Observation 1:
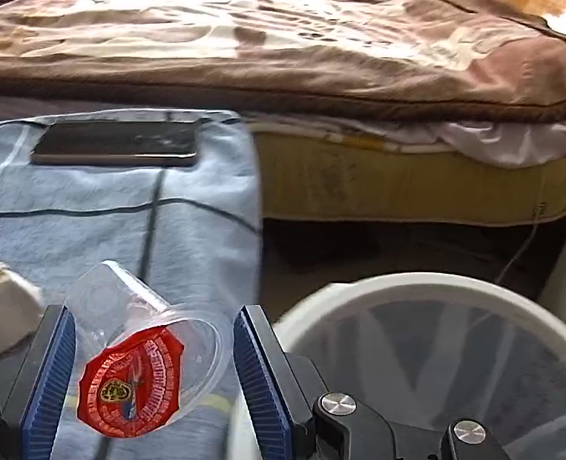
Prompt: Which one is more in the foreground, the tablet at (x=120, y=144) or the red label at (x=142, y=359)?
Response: red label

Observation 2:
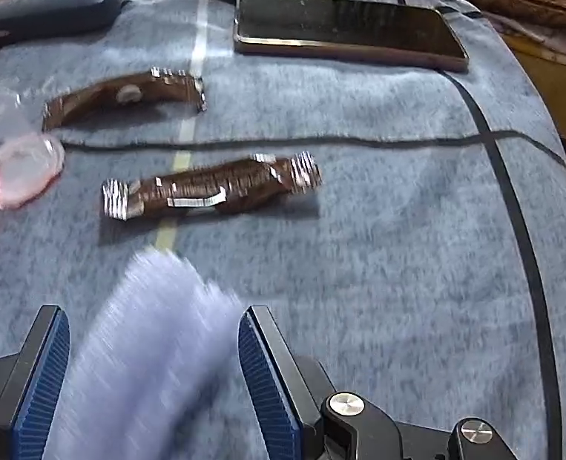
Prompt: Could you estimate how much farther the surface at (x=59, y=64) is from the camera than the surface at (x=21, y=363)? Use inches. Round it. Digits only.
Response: 7

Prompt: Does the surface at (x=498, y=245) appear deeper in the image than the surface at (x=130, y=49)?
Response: no

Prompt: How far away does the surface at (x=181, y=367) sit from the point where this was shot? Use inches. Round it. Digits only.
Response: 5

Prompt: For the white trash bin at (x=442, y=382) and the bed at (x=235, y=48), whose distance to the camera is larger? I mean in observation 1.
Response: bed

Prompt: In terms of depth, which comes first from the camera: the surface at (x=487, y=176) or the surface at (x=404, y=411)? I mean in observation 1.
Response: surface at (x=404, y=411)

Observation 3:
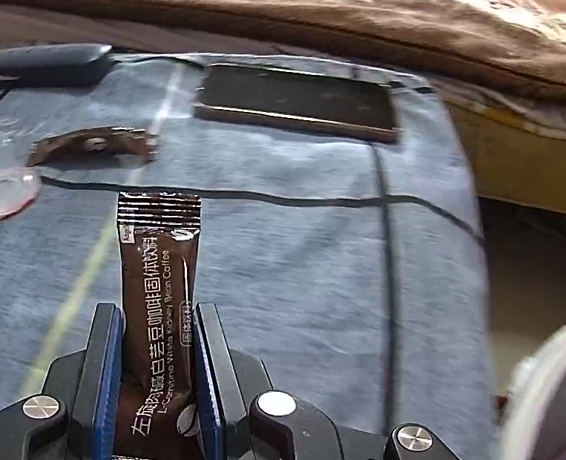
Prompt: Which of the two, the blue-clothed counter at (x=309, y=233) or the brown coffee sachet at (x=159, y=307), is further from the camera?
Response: blue-clothed counter

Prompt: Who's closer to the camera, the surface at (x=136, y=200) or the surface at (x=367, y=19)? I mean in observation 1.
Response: surface at (x=136, y=200)

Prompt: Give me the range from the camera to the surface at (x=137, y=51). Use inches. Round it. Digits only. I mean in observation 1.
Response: 35

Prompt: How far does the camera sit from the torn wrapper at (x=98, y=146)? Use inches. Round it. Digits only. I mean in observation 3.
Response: 11

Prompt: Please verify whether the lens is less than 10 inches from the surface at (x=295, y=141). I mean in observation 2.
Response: yes

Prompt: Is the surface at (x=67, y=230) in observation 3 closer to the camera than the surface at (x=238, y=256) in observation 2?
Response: no

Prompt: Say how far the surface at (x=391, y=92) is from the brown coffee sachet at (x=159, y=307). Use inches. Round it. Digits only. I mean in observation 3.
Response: 13

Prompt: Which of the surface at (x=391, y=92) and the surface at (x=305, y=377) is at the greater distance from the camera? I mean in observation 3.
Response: surface at (x=391, y=92)

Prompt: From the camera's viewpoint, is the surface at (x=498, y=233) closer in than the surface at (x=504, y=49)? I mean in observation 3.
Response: no

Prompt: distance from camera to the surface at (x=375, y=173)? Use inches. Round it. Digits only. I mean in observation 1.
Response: 31

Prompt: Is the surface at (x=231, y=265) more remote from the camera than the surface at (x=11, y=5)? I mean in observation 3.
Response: no

